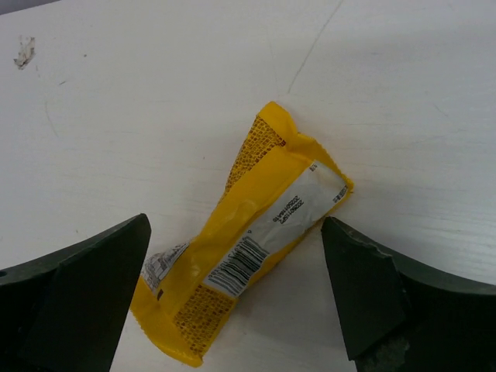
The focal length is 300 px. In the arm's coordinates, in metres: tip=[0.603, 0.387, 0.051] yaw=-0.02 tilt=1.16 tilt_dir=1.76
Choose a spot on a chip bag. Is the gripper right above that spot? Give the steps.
Chip bag: pixel (284, 184)
Where the gripper would land: (235, 224)
Error right in the image: about 0.028 m
Error up in the image: about 0.017 m
Image right, in the arm's axes = (cos(yaw), sin(yaw)) = (cos(-0.02), sin(-0.02)) = (1.000, -0.020)
Image up, in the arm's axes = (-sin(yaw), cos(yaw)) = (0.020, 1.000)
Move = error right * image right + error up * image up = 0.028 * (1.000, -0.020) + 0.017 * (0.020, 1.000) = (0.028, 0.016) m
Goal = tip + move = (0.603, 0.387) + (0.028, 0.016) = (0.631, 0.403) m
Distance to move = sqrt(0.028^2 + 0.016^2) = 0.032 m
Lined up (within 0.02 m)? 0.032 >= 0.02, so no
